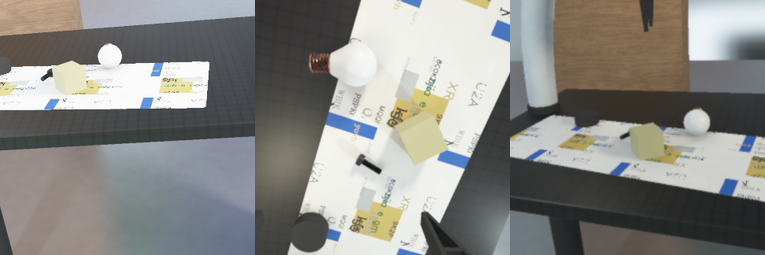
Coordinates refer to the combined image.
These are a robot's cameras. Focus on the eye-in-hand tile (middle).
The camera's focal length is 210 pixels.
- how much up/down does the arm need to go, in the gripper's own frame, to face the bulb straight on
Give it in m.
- 0.086 m up.
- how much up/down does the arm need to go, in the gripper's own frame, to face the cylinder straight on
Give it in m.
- 0.164 m down.
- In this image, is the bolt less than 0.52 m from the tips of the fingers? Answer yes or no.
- Yes.
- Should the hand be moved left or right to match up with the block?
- Right.
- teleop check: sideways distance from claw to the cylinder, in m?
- 0.075 m to the left.
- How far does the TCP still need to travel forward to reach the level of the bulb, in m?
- 0.171 m.
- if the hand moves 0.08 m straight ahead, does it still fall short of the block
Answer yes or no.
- Yes.
